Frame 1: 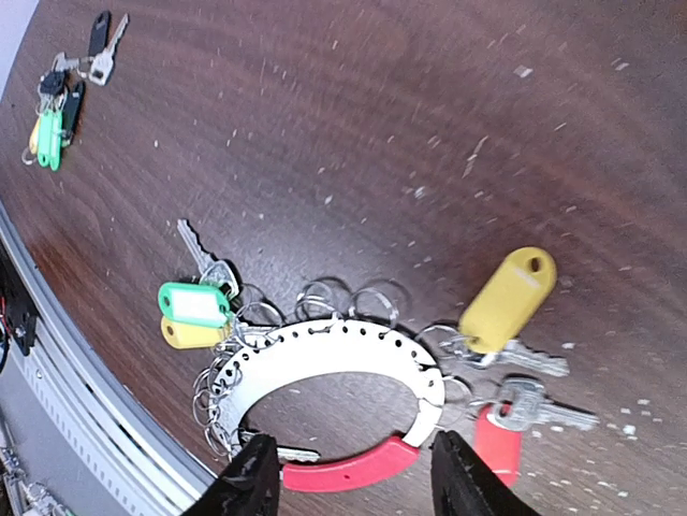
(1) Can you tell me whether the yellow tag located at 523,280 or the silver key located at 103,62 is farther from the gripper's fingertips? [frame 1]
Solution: silver key
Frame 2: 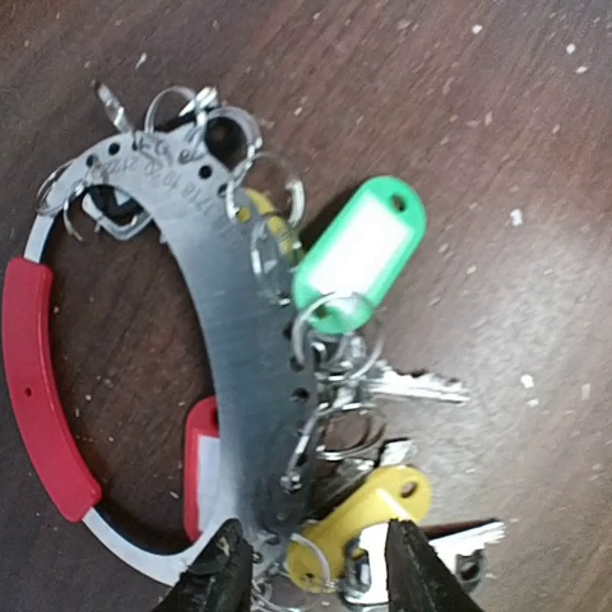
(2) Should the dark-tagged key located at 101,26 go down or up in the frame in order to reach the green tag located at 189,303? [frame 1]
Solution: down
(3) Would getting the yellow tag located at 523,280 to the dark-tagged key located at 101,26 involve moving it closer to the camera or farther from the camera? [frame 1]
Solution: farther
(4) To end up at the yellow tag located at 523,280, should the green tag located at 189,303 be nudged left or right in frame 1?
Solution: right
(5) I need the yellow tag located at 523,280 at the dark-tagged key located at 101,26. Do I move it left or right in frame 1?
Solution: left
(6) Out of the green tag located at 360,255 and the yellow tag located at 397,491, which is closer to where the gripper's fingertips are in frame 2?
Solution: yellow tag
